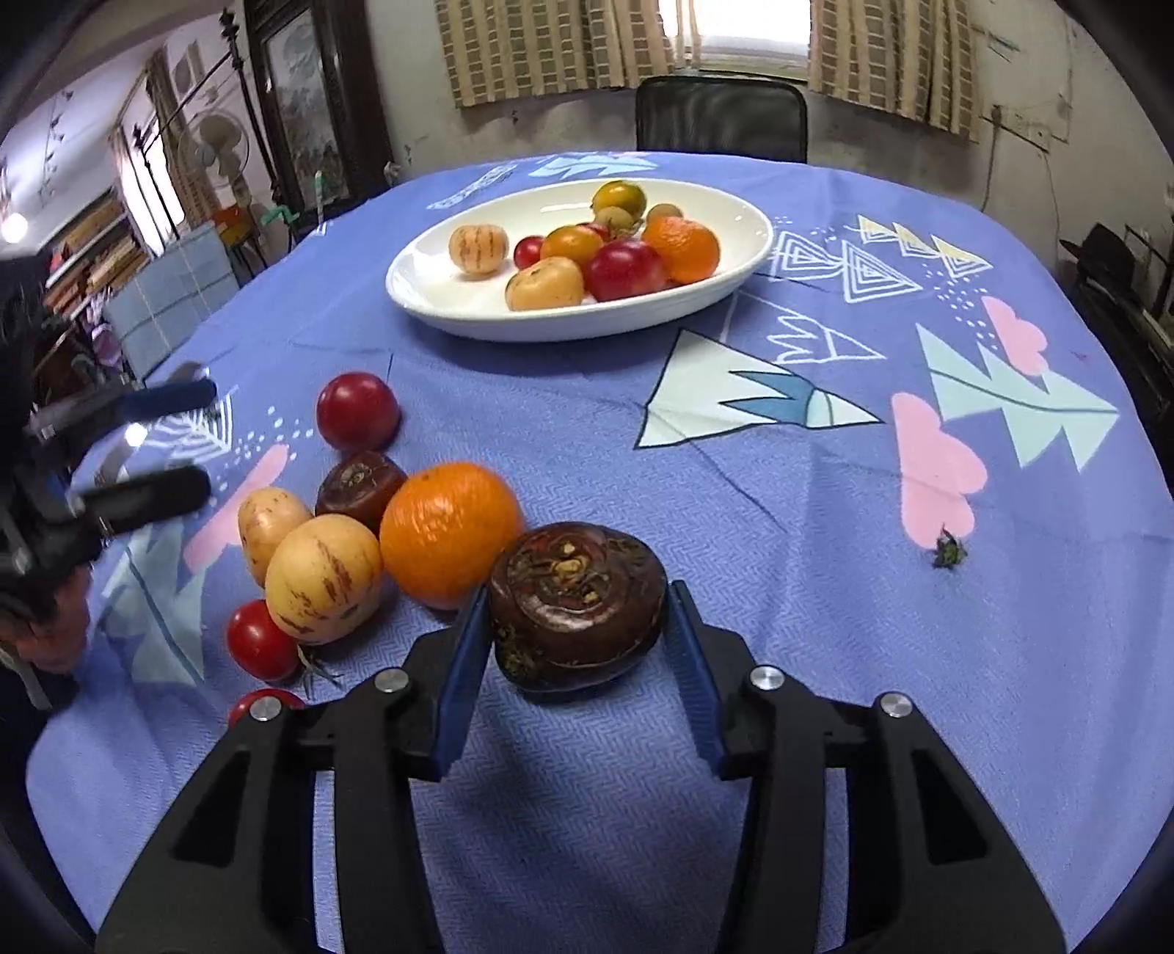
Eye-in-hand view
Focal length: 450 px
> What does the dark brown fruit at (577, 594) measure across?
Approximately 4.3 cm.
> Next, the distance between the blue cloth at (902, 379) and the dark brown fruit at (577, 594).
They're about 19.7 cm apart.
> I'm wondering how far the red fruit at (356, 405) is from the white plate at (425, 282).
The distance is about 14.4 cm.
